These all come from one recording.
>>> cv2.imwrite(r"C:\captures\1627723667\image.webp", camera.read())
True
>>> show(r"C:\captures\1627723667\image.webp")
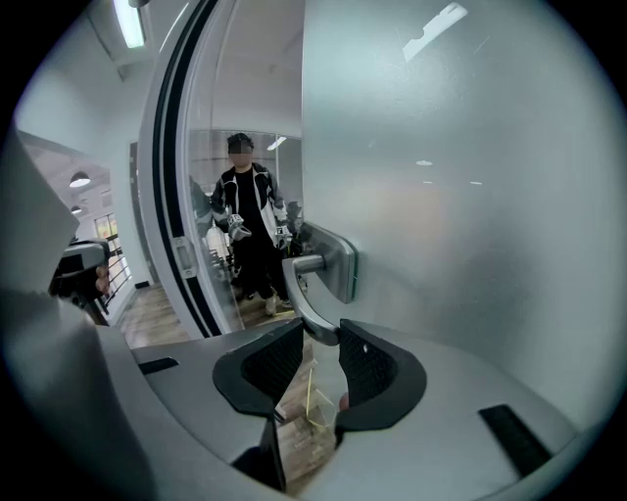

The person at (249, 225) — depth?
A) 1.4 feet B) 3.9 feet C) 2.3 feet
B
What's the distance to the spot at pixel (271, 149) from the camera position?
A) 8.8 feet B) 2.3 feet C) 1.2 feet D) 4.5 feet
A
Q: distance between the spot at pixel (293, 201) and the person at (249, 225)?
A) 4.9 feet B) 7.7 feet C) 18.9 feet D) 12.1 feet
B
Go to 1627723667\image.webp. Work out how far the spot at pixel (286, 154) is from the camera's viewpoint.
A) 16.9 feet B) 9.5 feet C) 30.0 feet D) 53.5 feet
B
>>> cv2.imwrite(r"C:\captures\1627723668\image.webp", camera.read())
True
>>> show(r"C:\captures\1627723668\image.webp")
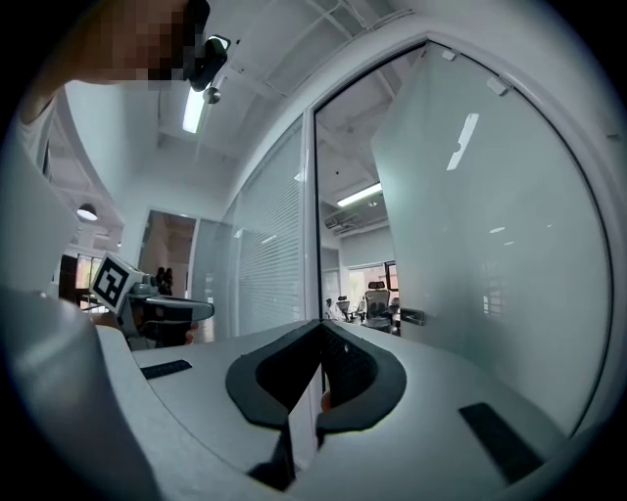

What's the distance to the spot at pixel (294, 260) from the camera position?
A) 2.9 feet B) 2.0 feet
B
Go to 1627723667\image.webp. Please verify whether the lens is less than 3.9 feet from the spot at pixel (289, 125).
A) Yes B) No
B
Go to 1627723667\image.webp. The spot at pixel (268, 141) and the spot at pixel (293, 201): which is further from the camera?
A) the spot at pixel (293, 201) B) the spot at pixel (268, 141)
A
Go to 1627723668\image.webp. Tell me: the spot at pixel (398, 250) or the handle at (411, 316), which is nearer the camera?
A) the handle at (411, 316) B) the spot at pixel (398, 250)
A
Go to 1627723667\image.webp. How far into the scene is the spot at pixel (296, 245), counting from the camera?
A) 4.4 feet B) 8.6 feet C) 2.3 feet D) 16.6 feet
B
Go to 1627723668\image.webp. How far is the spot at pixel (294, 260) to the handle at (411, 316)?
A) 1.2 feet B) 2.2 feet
B
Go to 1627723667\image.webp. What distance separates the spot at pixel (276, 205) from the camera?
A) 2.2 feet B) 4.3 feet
B
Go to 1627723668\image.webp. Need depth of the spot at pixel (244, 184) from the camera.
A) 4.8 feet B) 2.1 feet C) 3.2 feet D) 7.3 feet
A
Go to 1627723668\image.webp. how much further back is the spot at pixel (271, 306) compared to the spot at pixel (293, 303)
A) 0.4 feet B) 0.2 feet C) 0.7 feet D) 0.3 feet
A
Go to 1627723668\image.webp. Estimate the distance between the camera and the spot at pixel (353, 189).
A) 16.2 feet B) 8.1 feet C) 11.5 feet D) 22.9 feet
C
